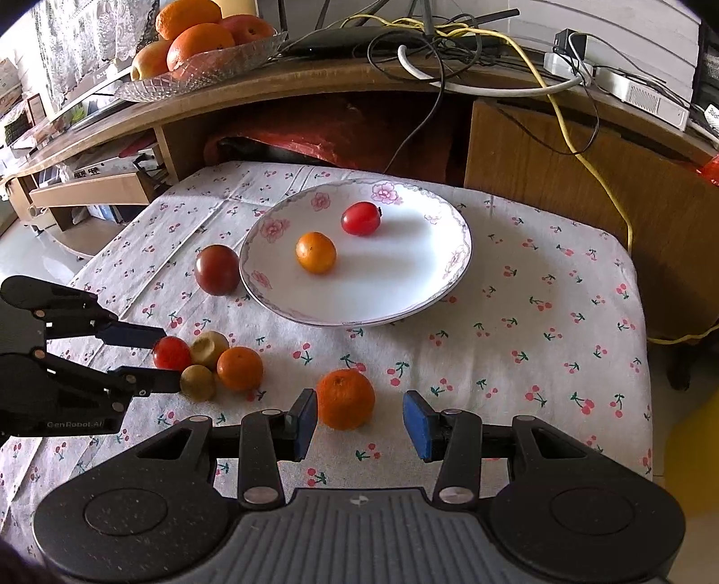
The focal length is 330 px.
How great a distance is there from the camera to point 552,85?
0.210 meters

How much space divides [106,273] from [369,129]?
373mm

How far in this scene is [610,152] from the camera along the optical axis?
9.01 inches

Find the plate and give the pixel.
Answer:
(405, 310)

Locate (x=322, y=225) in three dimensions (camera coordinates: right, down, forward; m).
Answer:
(-0.036, -0.086, 0.307)

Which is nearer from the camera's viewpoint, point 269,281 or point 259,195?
point 269,281

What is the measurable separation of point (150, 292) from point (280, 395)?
0.181 m

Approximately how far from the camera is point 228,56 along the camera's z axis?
10.16 inches

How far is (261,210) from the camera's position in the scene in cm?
34.7

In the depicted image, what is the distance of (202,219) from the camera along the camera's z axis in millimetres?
349

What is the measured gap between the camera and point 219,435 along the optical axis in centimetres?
8.7

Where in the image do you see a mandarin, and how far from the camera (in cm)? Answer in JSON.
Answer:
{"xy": [345, 399], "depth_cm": 17.7}

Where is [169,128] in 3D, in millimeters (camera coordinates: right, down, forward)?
(-271, -267, 360)

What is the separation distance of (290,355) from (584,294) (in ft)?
0.798

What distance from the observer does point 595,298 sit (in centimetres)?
23.3

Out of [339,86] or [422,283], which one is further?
[339,86]

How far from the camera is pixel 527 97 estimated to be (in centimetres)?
23.1

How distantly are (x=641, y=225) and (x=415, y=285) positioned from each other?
28.0 cm

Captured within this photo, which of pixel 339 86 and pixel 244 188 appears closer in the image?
pixel 339 86
